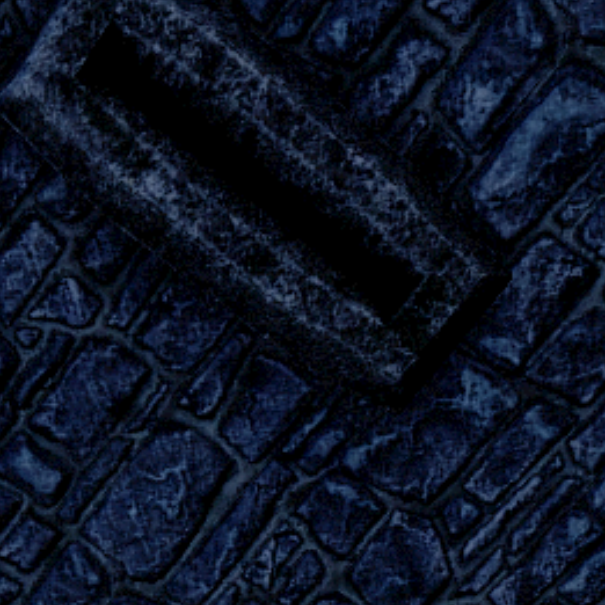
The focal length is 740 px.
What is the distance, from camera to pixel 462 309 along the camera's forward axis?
12.9 feet

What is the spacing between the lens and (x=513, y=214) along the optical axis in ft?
13.7

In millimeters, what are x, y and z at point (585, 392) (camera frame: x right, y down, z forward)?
(1474, 529, 4290)

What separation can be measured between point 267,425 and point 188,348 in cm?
59

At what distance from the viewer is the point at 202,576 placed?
3.97 m

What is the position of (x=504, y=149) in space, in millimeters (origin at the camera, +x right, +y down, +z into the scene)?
(937, -683, 4141)

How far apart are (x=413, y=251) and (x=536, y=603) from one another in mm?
2185

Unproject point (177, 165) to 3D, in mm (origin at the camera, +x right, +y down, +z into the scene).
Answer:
(-604, -608, 3642)

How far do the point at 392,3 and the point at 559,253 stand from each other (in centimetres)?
146

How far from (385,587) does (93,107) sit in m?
2.95

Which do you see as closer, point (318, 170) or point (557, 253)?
point (318, 170)

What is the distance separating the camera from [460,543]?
166 inches

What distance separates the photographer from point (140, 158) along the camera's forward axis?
3.60 metres

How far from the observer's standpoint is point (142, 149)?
3.60 metres

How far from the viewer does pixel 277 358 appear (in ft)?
13.1

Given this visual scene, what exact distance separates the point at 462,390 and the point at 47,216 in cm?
235

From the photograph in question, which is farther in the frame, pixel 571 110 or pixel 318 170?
pixel 571 110

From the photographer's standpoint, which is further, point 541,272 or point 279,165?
point 541,272

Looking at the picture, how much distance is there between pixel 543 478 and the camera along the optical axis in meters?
4.28

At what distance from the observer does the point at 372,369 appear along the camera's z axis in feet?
12.7

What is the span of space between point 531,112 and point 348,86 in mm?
900
